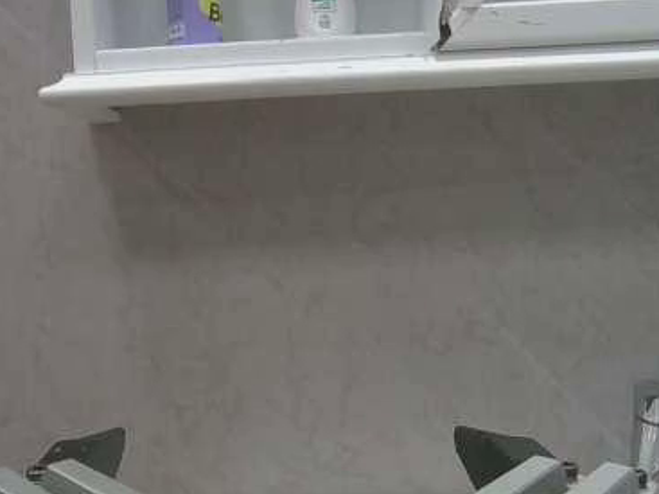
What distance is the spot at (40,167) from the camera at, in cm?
63.9 centimeters
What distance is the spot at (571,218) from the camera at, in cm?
64.9 centimeters
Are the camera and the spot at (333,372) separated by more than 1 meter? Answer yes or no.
no
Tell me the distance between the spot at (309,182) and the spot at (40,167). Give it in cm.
25.2 centimeters
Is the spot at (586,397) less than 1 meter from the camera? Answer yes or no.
yes
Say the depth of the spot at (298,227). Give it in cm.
64.5 centimeters
